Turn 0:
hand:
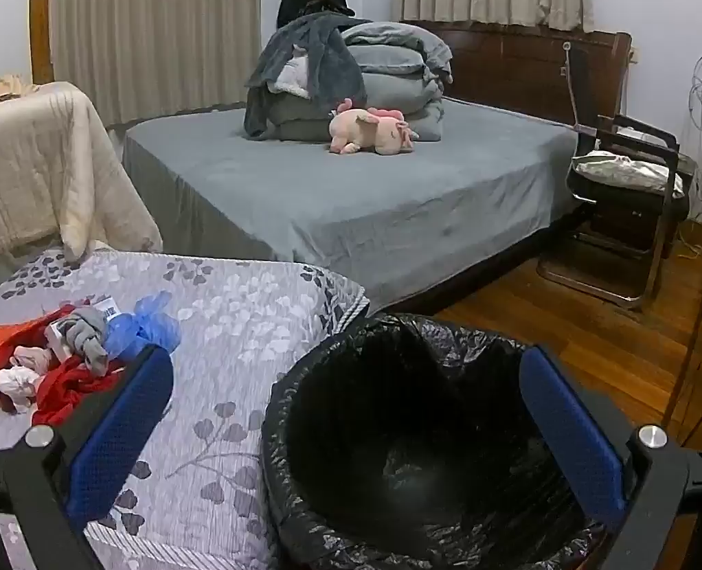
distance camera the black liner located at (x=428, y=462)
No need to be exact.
Approx. 505mm.
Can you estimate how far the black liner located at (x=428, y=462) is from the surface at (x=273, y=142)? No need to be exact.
Approx. 1453mm.
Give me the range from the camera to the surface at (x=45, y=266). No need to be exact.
Approx. 630mm.
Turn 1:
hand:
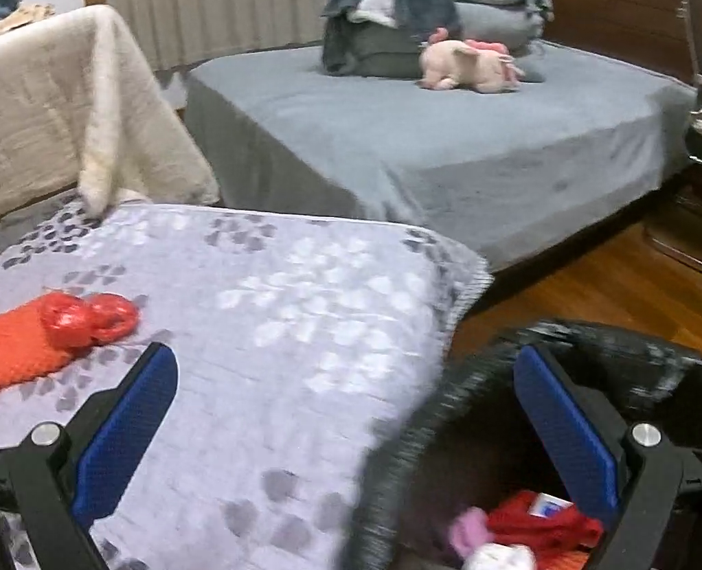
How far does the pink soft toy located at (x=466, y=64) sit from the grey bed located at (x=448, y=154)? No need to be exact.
Approx. 518mm.
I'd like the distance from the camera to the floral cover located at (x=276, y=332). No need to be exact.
Approx. 339mm.
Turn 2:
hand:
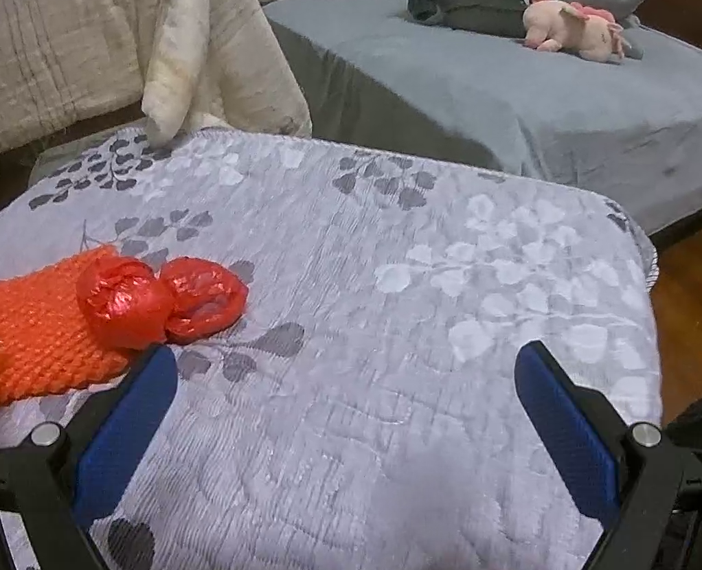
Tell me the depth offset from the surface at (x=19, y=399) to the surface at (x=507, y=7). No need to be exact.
Approx. 813mm.
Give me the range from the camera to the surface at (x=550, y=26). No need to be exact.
Approx. 858mm.
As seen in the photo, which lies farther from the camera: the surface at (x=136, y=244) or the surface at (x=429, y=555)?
The surface at (x=136, y=244).
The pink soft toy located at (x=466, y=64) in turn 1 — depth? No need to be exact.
Approx. 1054mm.
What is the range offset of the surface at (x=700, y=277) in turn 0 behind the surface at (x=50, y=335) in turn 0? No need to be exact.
Approx. 1130mm.
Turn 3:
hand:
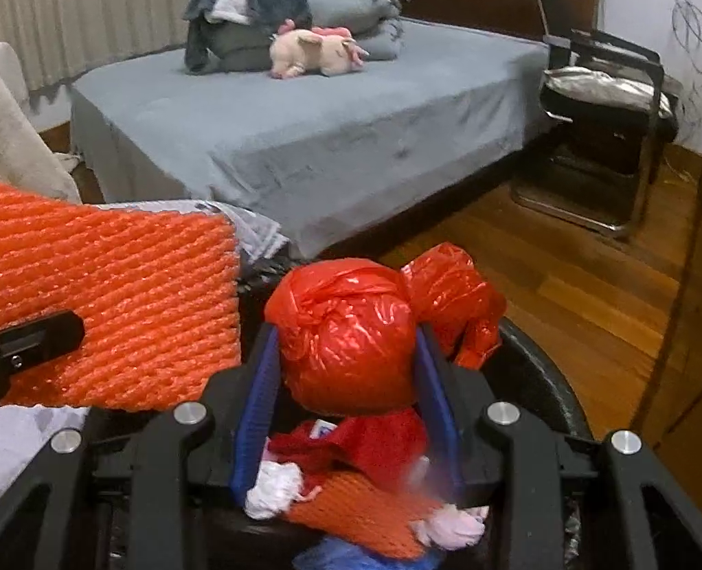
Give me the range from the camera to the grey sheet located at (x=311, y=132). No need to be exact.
Approx. 849mm.
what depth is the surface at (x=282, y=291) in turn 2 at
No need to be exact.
Approx. 248mm.
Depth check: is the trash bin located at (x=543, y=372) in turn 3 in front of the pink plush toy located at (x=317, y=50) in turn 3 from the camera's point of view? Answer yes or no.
Yes.
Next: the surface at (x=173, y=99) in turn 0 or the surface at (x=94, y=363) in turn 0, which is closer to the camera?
The surface at (x=94, y=363) in turn 0.
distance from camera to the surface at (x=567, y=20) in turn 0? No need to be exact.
Approx. 1799mm.
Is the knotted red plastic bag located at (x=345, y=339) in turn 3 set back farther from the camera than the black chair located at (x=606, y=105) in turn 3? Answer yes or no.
No.
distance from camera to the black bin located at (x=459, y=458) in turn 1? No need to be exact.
Approx. 236mm.
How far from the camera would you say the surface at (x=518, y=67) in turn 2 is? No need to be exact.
Approx. 717mm.
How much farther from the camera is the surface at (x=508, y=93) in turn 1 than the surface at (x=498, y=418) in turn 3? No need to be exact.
989mm.
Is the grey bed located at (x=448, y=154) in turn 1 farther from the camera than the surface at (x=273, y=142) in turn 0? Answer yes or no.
No.
